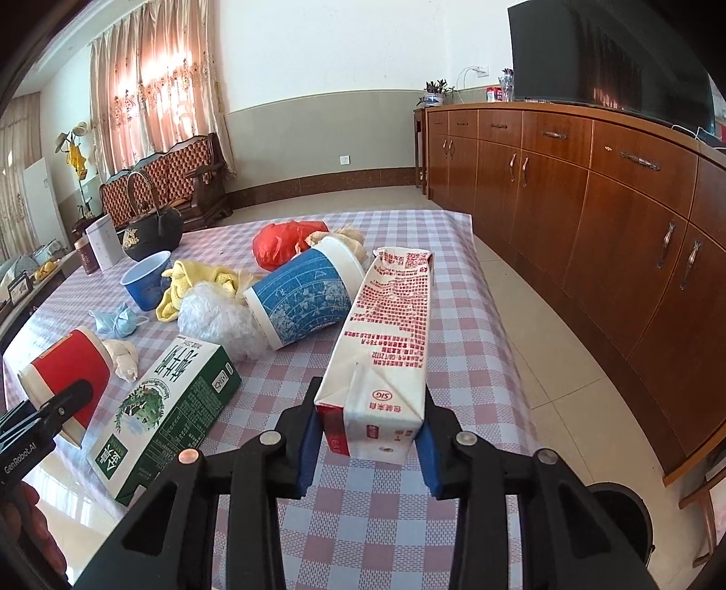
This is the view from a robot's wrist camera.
What does the milk carton measure across? Round it. Tell me briefly. Answer: Maybe 0.04 m.
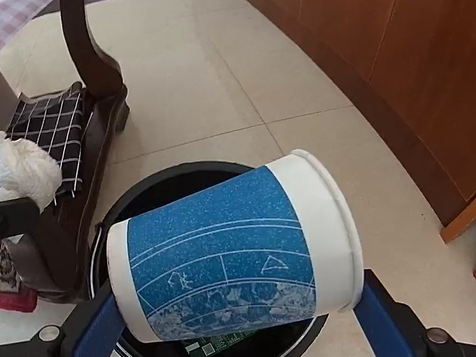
What does the blue-and-white paper cup measure across? Round it. Tell me briefly. Answer: Maybe 0.06 m.
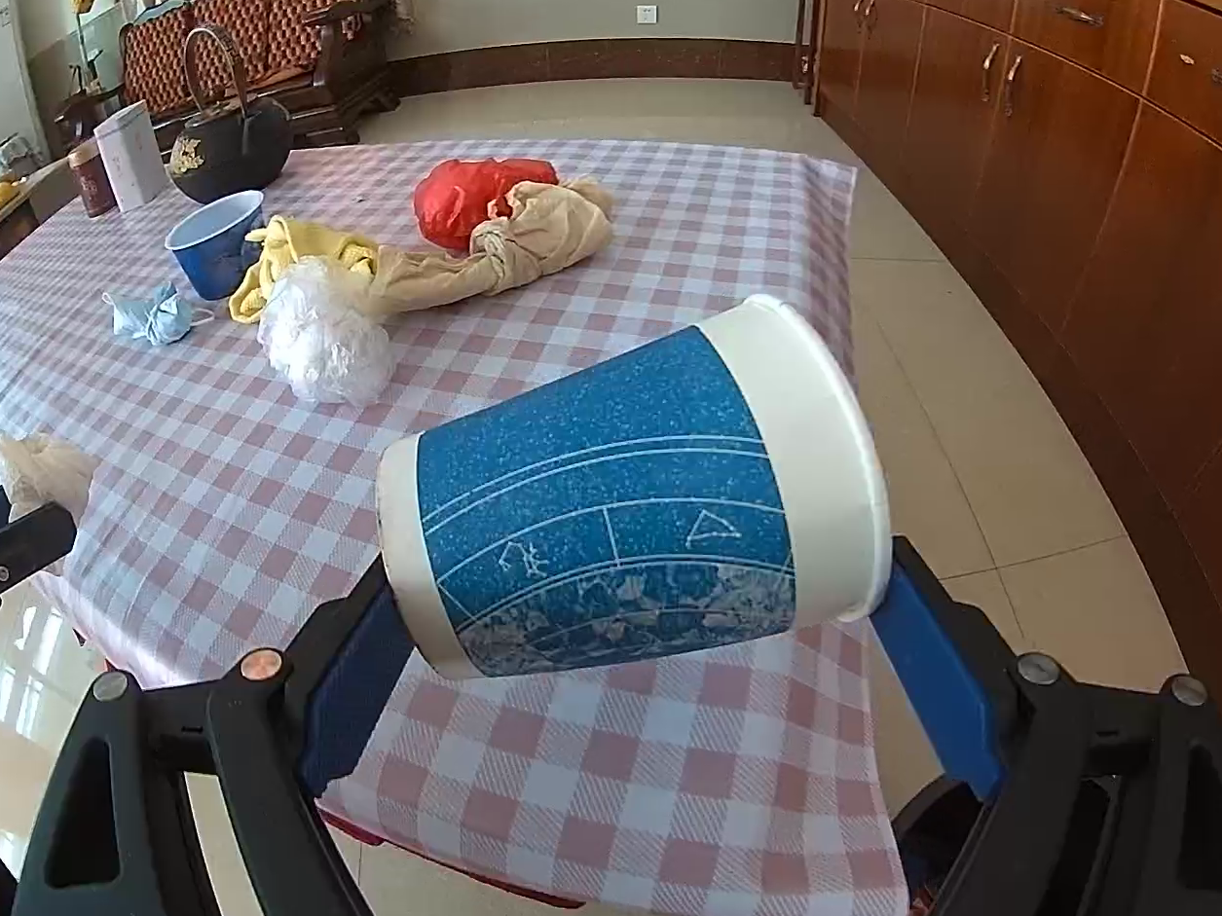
What does the blue paper cup measure across? Round it. Tell me briefly. Answer: Maybe 0.06 m.
